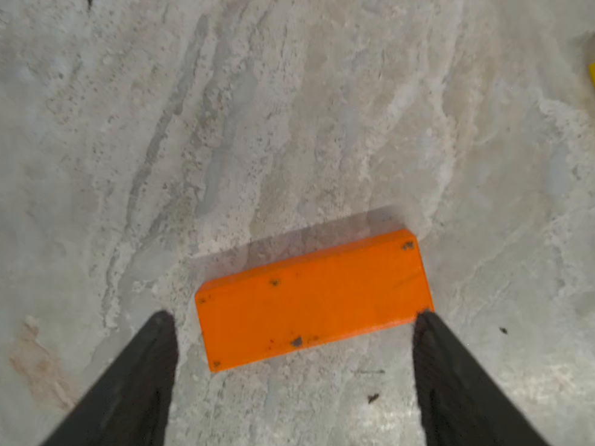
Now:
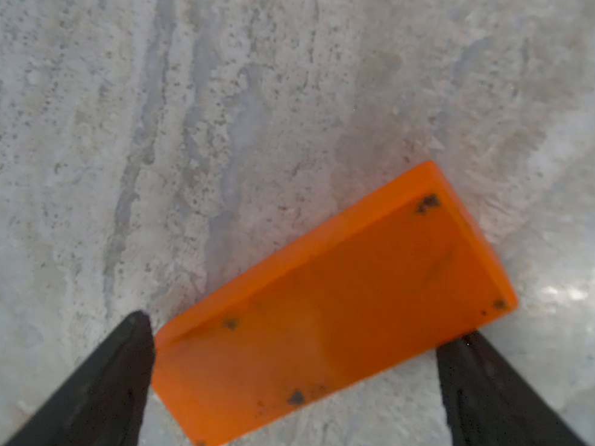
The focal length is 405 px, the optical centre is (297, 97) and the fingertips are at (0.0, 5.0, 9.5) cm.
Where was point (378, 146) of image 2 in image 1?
[315, 102]
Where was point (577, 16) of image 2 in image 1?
[403, 40]
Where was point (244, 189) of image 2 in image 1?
[237, 128]
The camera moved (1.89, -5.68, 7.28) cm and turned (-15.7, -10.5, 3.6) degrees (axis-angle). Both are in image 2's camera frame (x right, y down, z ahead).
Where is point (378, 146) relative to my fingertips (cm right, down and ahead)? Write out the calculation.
Same point in image 1: (315, 102)
Lens distortion: small
Corrected for the turn = (315, 102) rotated by (15.7, 10.5, -3.6) degrees = (390, -17)
Disparity in y = -17 − 146 = -163 px
Pixels from centre = -17 − 97 = -114 px
Depth = (focal length × move down − pixels from centre × move ahead) ÷ disparity = (405 × (-5.68) − (-114) × 7.28) ÷ (-163) = (-2300.4 − (-829.92)) ÷ (-163) = -1470.48 ÷ (-163) = 9.0 cm
Right of the camera = (x − centre x) × depth ÷ focal length = (378 − 297) × 9.0 ÷ 405 = 1.8 cm
Down from the camera = (y − centre y) × depth ÷ focal length = (146 − 97) × 9.0 ÷ 405 = 1.1 cm
From the fingertips = (right, down, depth) − fingertips = (1.8, 1.1, 9.0) − (0.0, 5.0, 9.5) = (1.8, -3.9, -0.5) cm
Is that point where the fingertips would close? no
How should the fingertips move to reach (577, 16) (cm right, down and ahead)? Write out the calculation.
Same point in image 1: (403, 40)
Lens distortion: small
Corrected for the turn = (403, 40) rotated by (15.7, 10.5, -3.6) degrees = (493, -101)
Disparity in y = -101 − 16 = -117 px
Pixels from centre = -101 − 97 = -198 px
Depth = (focal length × move down − pixels from centre × move ahead) ÷ disparity = (405 × (-5.68) − (-198) × 7.28) ÷ (-117) = (-2300.4 − (-1441.44)) ÷ (-117) = -858.96 ÷ (-117) = 7.3 cm
Right of the camera = (x − centre x) × depth ÷ focal length = (577 − 297) × 7.3 ÷ 405 = 5.0 cm
Down from the camera = (y − centre y) × depth ÷ focal length = (16 − 97) × 7.3 ÷ 405 = -1.5 cm
From the fingertips = (right, down, depth) − fingertips = (5.0, -1.5, 7.3) − (0.0, 5.0, 9.5) = (5.0, -6.5, -2.2) cm
Is that point where the fingertips would close? no
